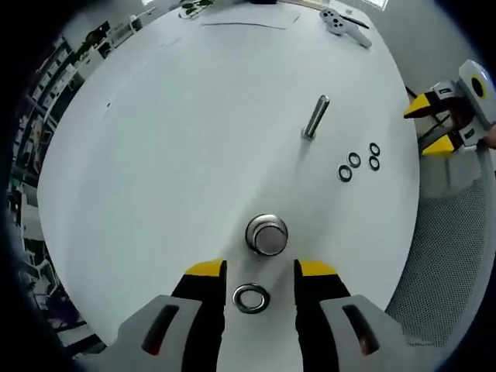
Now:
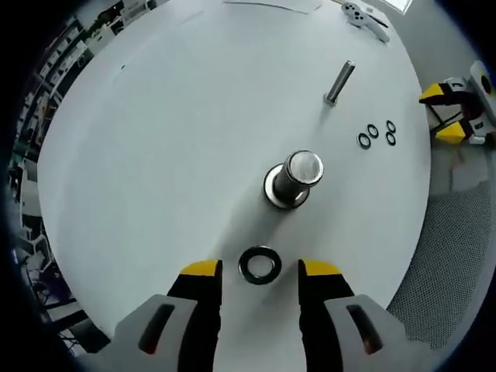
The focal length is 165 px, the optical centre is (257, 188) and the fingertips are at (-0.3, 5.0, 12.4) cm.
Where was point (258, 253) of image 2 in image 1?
[249, 289]
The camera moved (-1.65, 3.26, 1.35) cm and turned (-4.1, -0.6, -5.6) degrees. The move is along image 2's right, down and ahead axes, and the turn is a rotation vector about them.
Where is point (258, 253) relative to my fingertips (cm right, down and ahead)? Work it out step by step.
In image 1: (249, 289)
Lens distortion: too large to triangulate
Depth ≈ 13.2 cm
Right of the camera ≈ 0.1 cm
Down from the camera ≈ 5.5 cm
Offset = (right, down, depth) - fingertips = (0.1, 5.5, 13.2) - (-0.3, 5.0, 12.4) = (0.4, 0.5, 0.8) cm
Between the fingers? maybe
